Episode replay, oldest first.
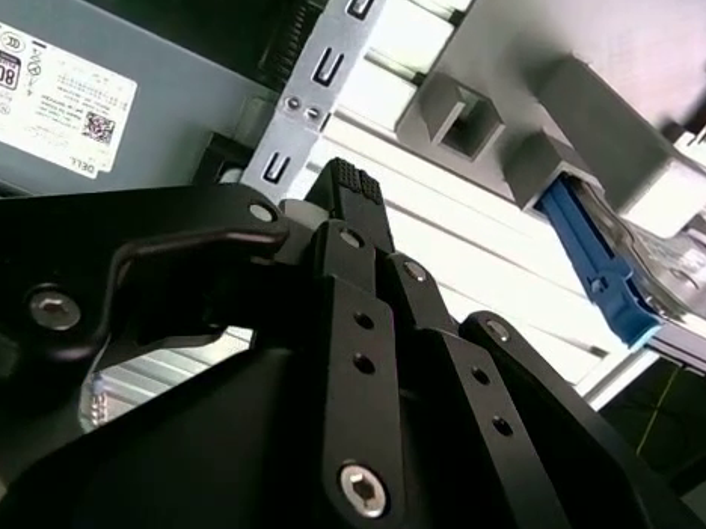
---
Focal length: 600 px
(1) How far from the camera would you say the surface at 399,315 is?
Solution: It's 116 mm away.
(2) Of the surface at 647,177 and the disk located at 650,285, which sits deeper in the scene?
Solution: The disk located at 650,285 sits farther back.
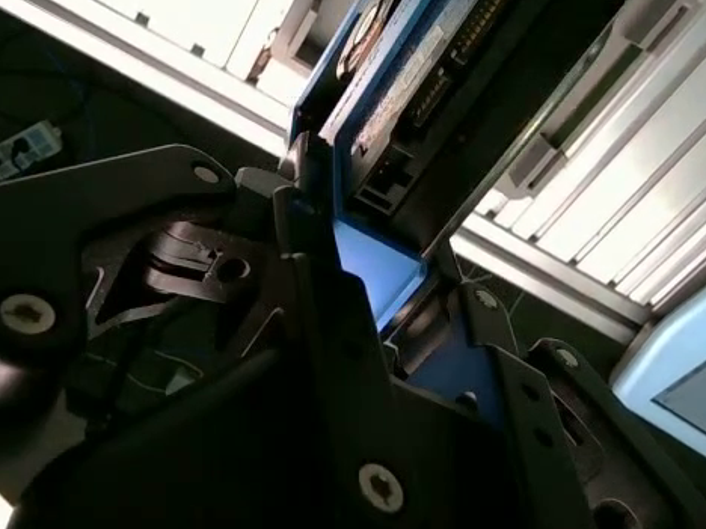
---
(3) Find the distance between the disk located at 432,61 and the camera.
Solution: 127 mm from the camera.
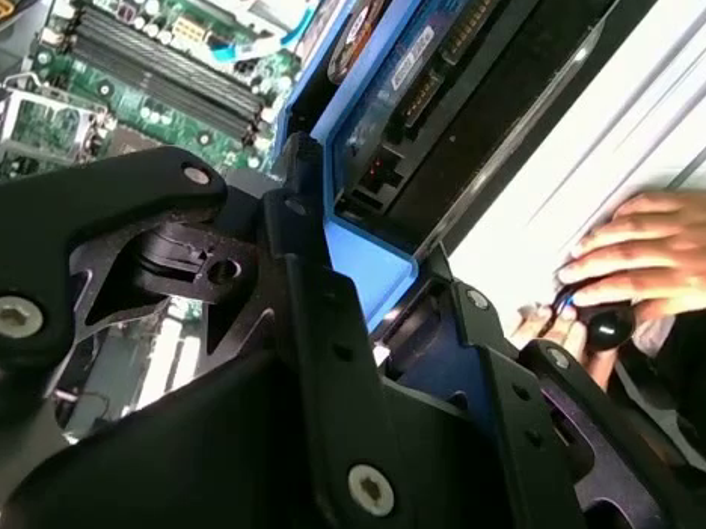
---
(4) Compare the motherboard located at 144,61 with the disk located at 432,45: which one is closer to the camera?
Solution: It looks like the disk is nearer.
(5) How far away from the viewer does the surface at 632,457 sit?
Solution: The camera is 105 mm from the surface at 632,457.
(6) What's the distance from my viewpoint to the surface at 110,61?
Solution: The depth is 378 mm.
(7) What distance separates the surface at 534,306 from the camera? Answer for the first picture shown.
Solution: Roughly 455 mm.
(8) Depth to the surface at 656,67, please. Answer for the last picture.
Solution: That's 427 mm.
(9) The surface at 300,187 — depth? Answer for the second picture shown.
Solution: 129 mm from the camera.
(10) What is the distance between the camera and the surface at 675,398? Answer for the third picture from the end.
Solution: Depth: 1683 mm.
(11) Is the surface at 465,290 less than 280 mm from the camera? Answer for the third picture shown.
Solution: Yes.
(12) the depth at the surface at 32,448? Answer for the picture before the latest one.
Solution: The depth is 65 mm.
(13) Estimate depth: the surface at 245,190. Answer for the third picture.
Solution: The depth is 124 mm.
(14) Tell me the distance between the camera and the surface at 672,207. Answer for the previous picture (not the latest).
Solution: Around 451 mm.
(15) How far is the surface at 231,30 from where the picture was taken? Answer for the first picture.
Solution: 220 mm, roughly.
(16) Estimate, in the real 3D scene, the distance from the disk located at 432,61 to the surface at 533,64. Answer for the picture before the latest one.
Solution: About 20 mm.
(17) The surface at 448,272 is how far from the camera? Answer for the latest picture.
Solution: Roughly 145 mm.
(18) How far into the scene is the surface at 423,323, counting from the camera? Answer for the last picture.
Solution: It's roughly 135 mm from the lens.
